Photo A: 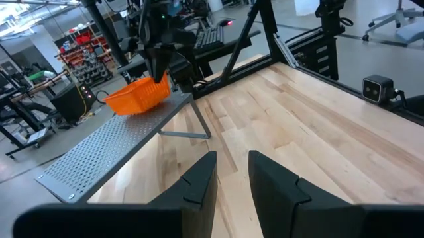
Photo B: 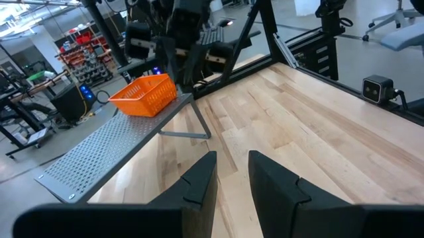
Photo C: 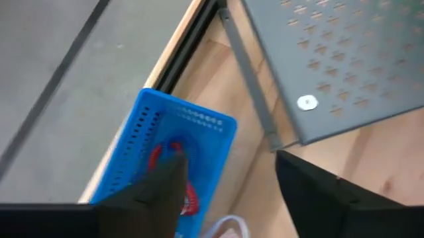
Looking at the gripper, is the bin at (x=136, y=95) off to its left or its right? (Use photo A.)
left
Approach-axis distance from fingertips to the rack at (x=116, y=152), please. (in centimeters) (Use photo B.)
25.7 centimeters
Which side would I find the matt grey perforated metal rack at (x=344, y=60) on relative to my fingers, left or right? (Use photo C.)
right
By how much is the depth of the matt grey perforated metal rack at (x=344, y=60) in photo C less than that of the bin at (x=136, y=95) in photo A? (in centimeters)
31.8 centimeters
